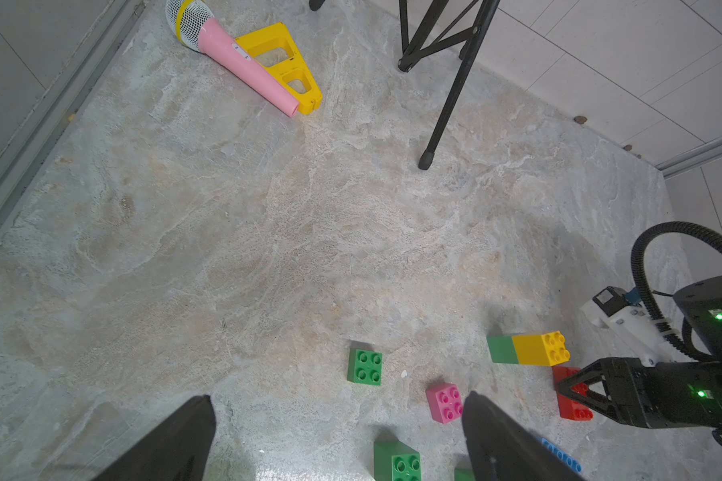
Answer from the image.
Prompt: If the image were cropped to keep only x < width / 2, would the yellow lego brick seen at x=540, y=349 be cut out?
Response: Yes.

Prompt: Which is nearer the right edge of the frame, the yellow lego brick seen at x=540, y=349 or the green brick seen at x=396, y=459?
Response: The yellow lego brick.

Prompt: If y counts upward from the bottom of the image, does max(y of the yellow lego brick seen at x=540, y=349, y of the green brick seen at x=396, y=459) equal the y of the yellow lego brick seen at x=540, y=349?
Response: Yes.

